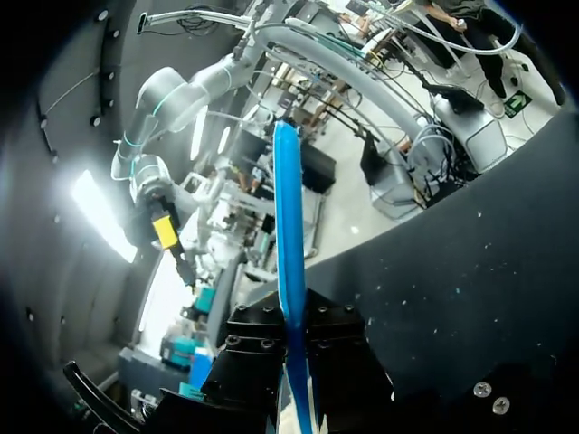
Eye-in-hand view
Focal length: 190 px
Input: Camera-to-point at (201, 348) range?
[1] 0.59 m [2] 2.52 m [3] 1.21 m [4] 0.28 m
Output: [3] 1.21 m
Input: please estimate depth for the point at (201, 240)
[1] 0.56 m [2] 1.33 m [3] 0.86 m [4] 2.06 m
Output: [2] 1.33 m
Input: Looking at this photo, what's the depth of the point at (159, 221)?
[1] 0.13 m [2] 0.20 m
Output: [2] 0.20 m
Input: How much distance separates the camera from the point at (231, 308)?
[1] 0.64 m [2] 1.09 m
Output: [2] 1.09 m
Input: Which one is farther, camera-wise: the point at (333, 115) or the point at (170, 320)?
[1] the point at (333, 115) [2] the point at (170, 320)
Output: [2] the point at (170, 320)
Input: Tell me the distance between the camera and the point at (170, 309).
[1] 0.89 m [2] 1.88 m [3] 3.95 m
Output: [3] 3.95 m
